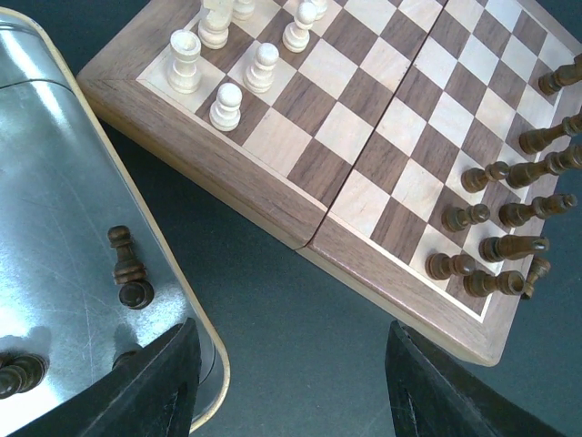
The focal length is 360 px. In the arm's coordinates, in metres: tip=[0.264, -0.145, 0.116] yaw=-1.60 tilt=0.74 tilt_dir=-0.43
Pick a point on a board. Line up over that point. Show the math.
Board: at (344, 159)
Spot straight below the gripper: (228, 322)
Offset right in the picture ≈ 0.059 m
Offset up in the picture ≈ 0.093 m
Picture right, in the arm's axes = (cos(yaw), sin(yaw)) = (cos(-1.60), sin(-1.60)) = (-0.029, -1.000)
Picture up, in the arm's axes = (-sin(yaw), cos(yaw)) = (1.000, -0.029)
Move = offset right · picture right + offset up · picture up = 0.059 · (-0.029, -1.000) + 0.093 · (1.000, -0.029) = (0.091, -0.062) m
Target = tip + move = (0.264, -0.145) + (0.091, -0.062) = (0.355, -0.207) m
Length of the move = √(0.091² + (-0.062)²) = 0.110 m
Lined up already (within 0.02 m)? 0.110 ≥ 0.02, so no
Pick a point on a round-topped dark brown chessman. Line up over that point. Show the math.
Round-topped dark brown chessman: at (443, 266)
Spot straight below the gripper: (228, 322)
Offset right in the picture ≈ 0.115 m
Offset up in the picture ≈ 0.031 m
Picture right, in the arm's axes = (cos(yaw), sin(yaw)) = (cos(-1.60), sin(-1.60)) = (-0.029, -1.000)
Picture up, in the arm's axes = (-sin(yaw), cos(yaw)) = (1.000, -0.029)
Move = offset right · picture right + offset up · picture up = 0.115 · (-0.029, -1.000) + 0.031 · (1.000, -0.029) = (0.028, -0.116) m
Target = tip + move = (0.264, -0.145) + (0.028, -0.116) = (0.292, -0.261) m
Length of the move = √(0.028² + (-0.116)²) = 0.119 m
Lined up already (within 0.02 m)? 0.119 ≥ 0.02, so no
